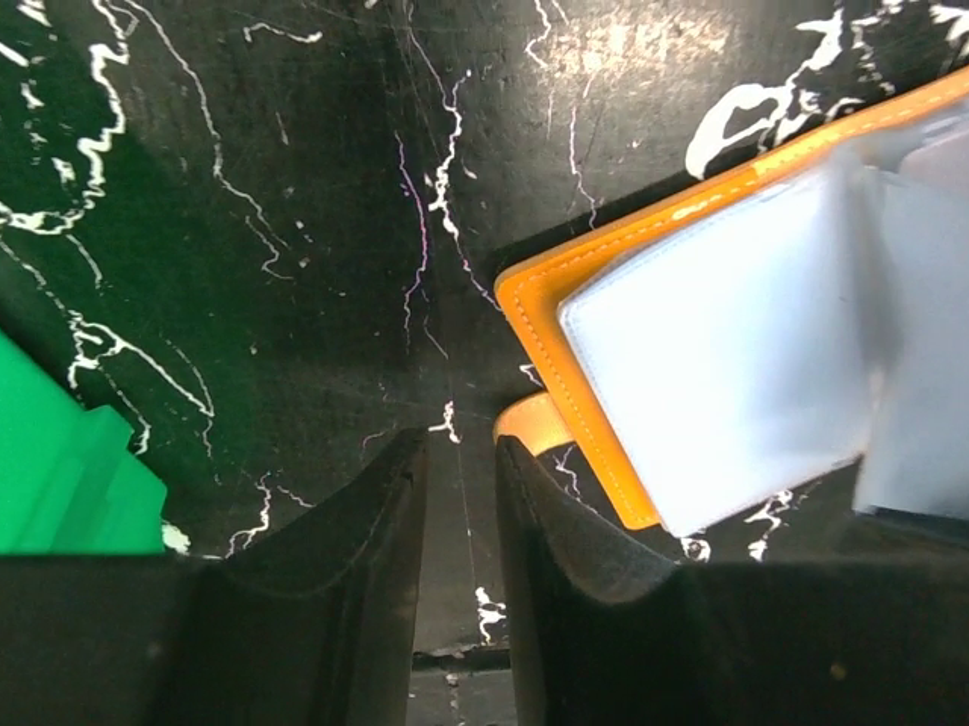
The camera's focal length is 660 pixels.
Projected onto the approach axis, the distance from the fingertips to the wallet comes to 2.4 centimeters.
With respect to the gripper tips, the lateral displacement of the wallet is 9.0 centimeters right.
